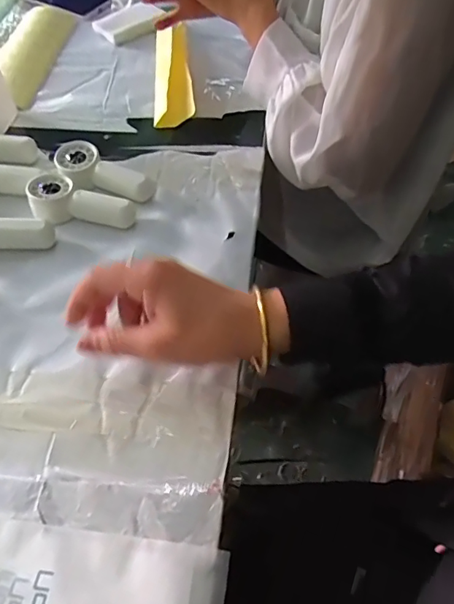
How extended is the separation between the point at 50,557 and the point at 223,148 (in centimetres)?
45.9

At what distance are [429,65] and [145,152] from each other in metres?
0.323

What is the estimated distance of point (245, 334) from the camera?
0.334 metres

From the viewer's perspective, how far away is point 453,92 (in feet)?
1.692

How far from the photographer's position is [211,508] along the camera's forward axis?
13.33 inches

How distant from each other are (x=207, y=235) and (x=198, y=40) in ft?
1.281

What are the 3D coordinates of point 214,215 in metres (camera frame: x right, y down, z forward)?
(-0.013, -0.091, 0.509)

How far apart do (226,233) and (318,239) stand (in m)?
0.230

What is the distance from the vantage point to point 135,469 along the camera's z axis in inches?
14.12

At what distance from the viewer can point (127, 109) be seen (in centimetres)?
64.0

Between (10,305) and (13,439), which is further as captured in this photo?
(10,305)

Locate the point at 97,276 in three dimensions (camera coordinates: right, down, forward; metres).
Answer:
(-0.093, -0.018, 0.350)

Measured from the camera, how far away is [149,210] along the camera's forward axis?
519 millimetres

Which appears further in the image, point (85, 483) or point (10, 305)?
point (10, 305)

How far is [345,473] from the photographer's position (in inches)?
42.39

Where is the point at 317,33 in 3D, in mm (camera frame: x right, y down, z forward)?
(96, -284, 508)

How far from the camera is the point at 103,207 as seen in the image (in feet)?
1.623

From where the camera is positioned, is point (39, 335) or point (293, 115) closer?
point (39, 335)

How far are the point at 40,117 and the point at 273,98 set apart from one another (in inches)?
12.01

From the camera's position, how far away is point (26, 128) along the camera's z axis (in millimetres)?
621

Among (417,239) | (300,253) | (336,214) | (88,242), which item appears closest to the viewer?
(88,242)

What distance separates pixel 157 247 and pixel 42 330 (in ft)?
0.450

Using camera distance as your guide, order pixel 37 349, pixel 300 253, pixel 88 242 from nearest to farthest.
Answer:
pixel 37 349
pixel 88 242
pixel 300 253
